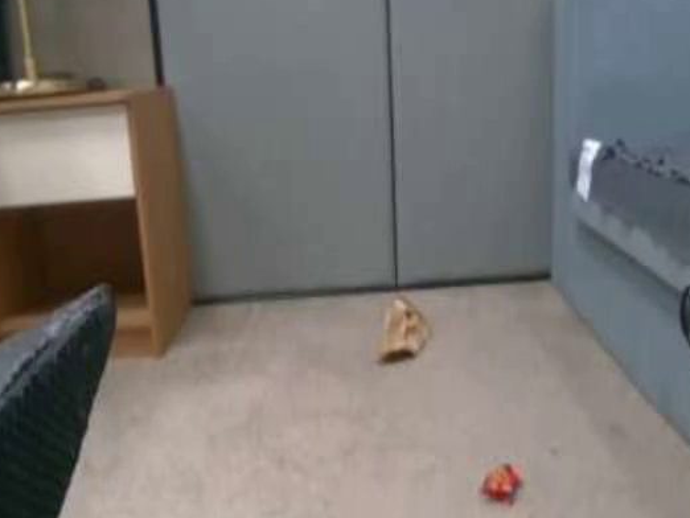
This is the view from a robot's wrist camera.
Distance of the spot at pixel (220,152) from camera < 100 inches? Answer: Yes
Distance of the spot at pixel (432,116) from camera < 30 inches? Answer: No
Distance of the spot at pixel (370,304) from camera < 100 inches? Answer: Yes
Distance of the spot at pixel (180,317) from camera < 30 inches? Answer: No
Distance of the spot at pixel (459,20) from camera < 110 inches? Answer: Yes
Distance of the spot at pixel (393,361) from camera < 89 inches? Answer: Yes
